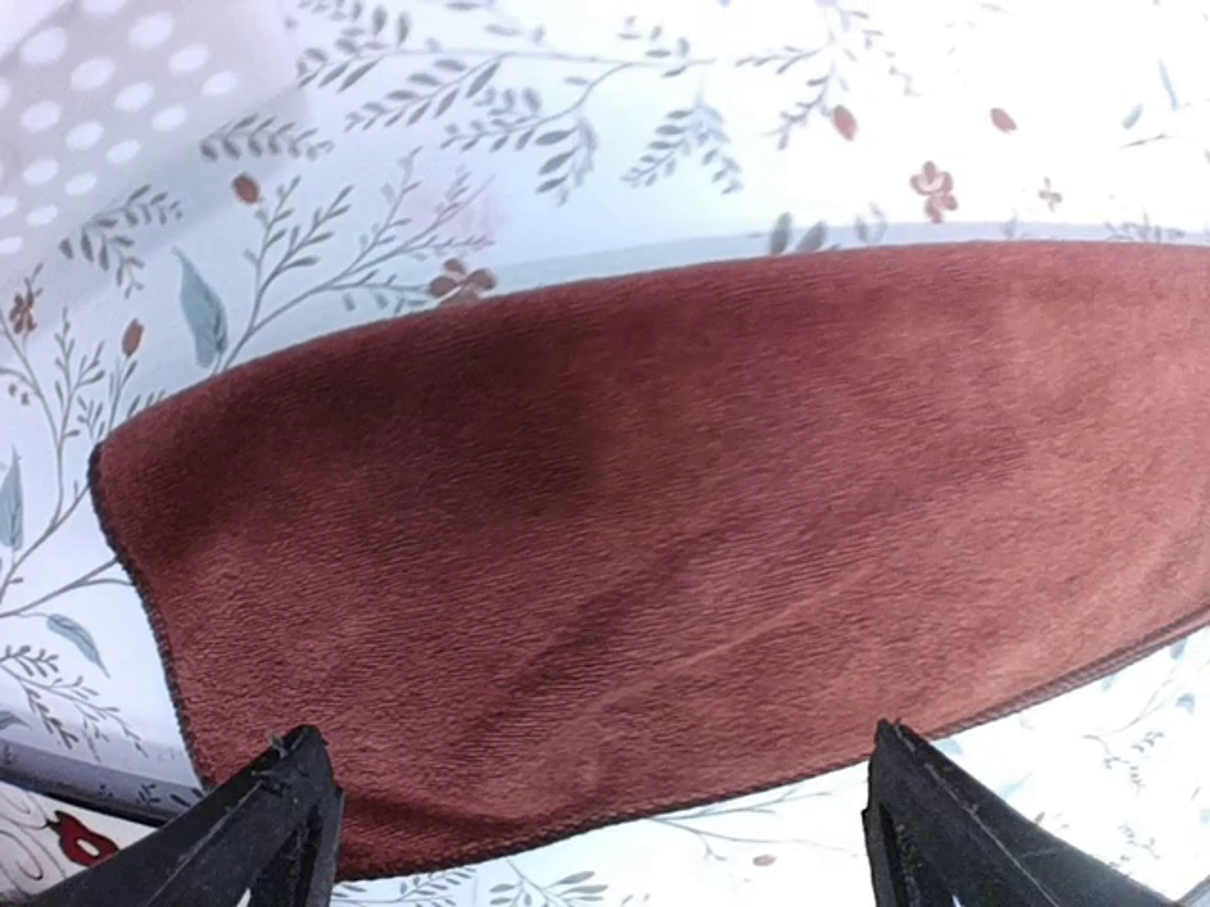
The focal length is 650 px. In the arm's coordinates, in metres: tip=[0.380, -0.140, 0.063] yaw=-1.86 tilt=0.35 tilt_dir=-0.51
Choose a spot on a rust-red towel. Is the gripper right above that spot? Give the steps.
Rust-red towel: pixel (594, 552)
Spot straight below the gripper: (583, 640)
Error right in the image ≈ 0.003 m
Error up in the image ≈ 0.022 m
Image right, in the arm's axes = (cos(yaw), sin(yaw)) = (cos(-1.86), sin(-1.86)) = (-0.285, -0.958)
Image up, in the arm's axes = (-sin(yaw), cos(yaw)) = (0.958, -0.285)
Move = error right × image right + error up × image up = 0.003 × (-0.285, -0.958) + 0.022 × (0.958, -0.285) = (0.020, -0.009) m
New position = tip + move = (0.380, -0.140) + (0.020, -0.009) = (0.400, -0.149) m
Distance to move = √(0.020² + (-0.009)²) = 0.022 m
Lined up (within 0.02 m)? 0.022 ≥ 0.02, so no
